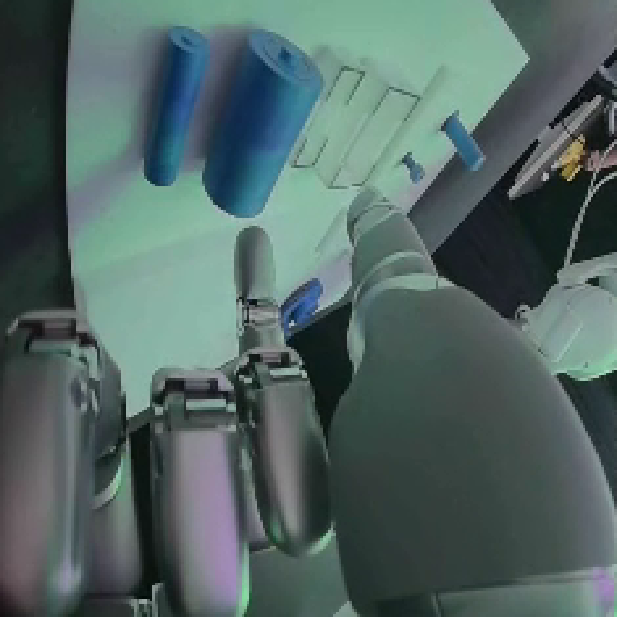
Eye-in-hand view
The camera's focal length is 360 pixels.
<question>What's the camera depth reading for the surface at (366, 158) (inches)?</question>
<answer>About 8.6 inches from the camera.</answer>
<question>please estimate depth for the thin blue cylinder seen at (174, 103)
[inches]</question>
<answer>4.3 inches or so.</answer>
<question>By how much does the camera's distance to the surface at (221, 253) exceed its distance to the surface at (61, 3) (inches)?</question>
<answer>Close to 6.3 inches.</answer>
